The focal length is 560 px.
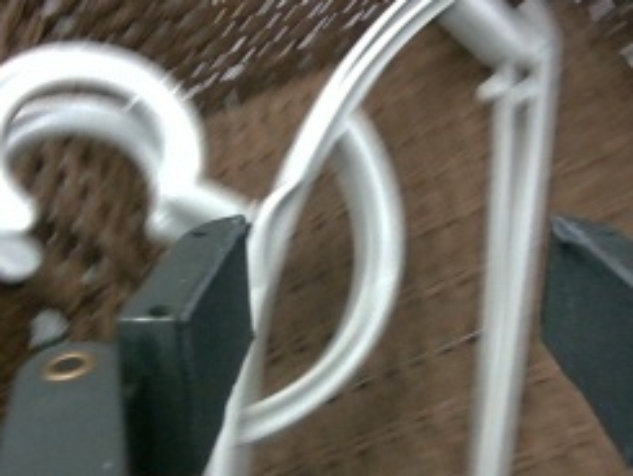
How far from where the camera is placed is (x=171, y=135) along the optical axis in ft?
0.570

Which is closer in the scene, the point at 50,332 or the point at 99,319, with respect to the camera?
the point at 50,332

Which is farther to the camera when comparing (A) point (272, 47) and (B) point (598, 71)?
(A) point (272, 47)

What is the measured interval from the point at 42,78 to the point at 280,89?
0.149 metres

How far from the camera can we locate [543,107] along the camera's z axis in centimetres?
25.3

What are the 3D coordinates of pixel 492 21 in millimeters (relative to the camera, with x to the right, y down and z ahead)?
(83, -102, 257)

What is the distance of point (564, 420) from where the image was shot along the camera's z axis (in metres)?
0.202

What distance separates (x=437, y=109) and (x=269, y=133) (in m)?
0.086

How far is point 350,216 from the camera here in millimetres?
259

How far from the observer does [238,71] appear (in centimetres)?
29.9

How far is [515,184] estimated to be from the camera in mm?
244

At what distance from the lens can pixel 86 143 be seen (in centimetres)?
25.5

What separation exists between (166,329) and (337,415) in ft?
0.540

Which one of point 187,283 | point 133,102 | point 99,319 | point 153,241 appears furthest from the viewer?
point 153,241

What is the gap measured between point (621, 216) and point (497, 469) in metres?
0.115

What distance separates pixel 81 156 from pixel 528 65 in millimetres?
208

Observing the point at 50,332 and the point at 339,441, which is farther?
the point at 339,441

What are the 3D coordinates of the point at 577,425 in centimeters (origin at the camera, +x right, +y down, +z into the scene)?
(9.5, 6.8, 20.0)

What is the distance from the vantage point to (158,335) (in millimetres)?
71

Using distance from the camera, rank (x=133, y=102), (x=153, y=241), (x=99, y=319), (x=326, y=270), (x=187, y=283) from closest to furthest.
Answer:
(x=187, y=283) → (x=133, y=102) → (x=99, y=319) → (x=326, y=270) → (x=153, y=241)

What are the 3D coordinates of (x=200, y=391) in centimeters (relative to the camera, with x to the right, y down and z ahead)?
(-1.5, 2.0, 7.6)

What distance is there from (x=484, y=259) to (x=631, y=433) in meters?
0.164

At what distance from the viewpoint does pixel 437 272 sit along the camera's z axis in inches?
9.35
